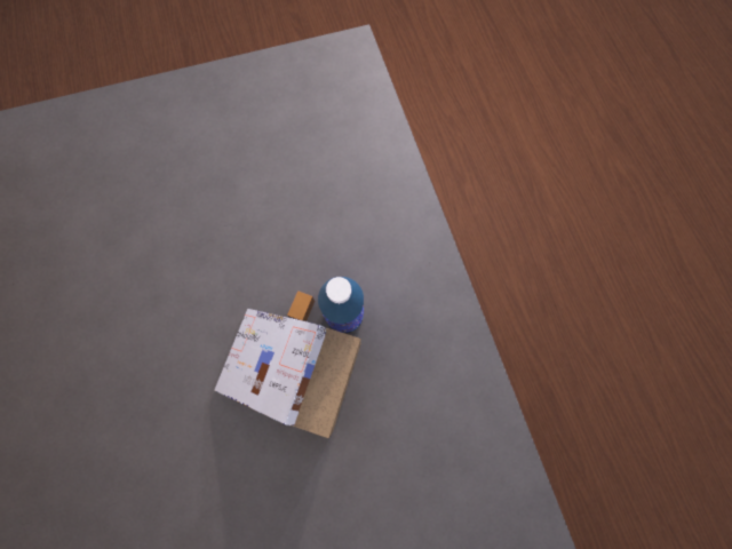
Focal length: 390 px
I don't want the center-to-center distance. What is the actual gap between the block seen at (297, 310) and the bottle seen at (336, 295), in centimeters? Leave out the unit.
2
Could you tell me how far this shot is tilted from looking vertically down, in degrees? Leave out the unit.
16
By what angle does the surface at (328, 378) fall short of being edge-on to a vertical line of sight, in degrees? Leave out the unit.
90
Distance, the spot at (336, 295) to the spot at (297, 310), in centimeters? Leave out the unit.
16
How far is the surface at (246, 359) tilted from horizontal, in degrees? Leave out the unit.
35
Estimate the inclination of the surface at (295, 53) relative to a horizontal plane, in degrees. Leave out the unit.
0
